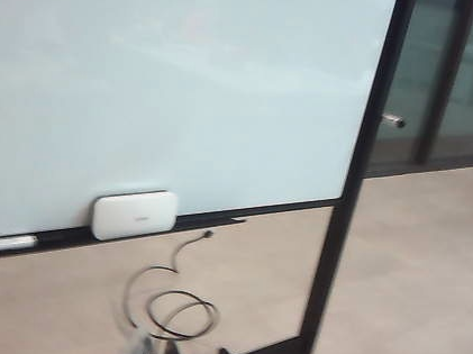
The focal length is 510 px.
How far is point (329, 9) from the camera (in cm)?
83.4
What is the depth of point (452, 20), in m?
3.443
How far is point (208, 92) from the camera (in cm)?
75.6
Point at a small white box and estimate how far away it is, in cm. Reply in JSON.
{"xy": [121, 216], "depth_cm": 71.2}
